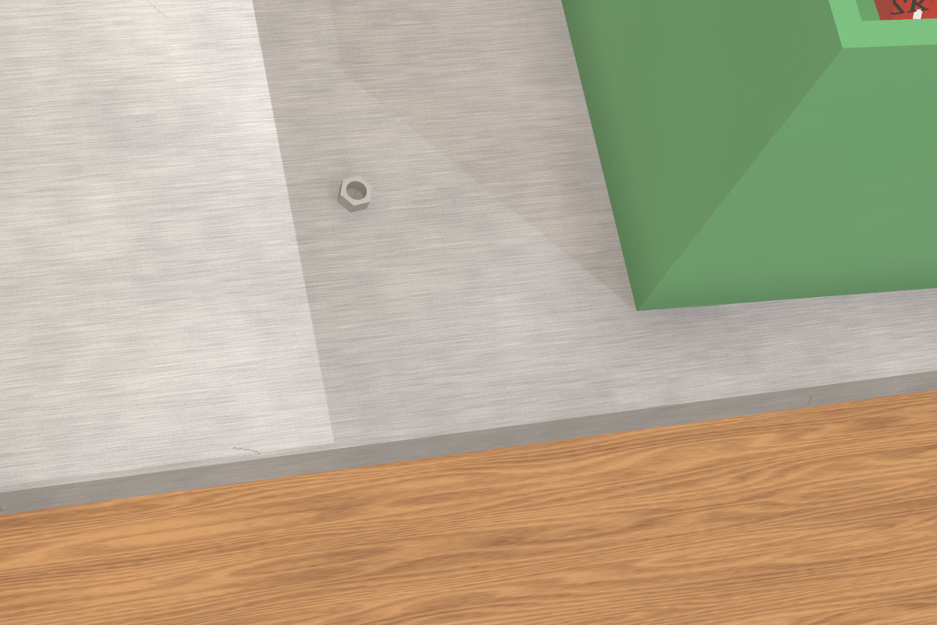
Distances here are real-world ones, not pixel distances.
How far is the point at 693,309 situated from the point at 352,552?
0.650 meters

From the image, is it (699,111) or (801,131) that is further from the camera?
(699,111)

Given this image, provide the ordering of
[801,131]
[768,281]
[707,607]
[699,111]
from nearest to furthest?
[801,131]
[699,111]
[768,281]
[707,607]

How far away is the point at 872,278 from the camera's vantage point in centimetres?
102.6

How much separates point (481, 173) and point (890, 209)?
177 millimetres

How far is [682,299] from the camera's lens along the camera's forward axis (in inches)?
39.54

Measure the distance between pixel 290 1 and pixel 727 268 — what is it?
0.224 meters

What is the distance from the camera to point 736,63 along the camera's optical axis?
895mm

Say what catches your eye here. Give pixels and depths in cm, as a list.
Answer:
- nut (356, 185): 99.2 cm

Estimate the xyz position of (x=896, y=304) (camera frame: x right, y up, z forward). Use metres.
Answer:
(0.190, 0.004, 1.043)

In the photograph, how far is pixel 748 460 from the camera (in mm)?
1729

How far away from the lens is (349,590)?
1605 millimetres

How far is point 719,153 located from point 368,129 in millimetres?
170

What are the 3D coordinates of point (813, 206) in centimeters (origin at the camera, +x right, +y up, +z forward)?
(13.8, 4.2, 93.9)

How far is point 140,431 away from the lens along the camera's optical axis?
0.923 m

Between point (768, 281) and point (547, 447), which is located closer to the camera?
point (768, 281)

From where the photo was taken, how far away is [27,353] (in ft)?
3.033

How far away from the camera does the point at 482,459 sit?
65.84 inches
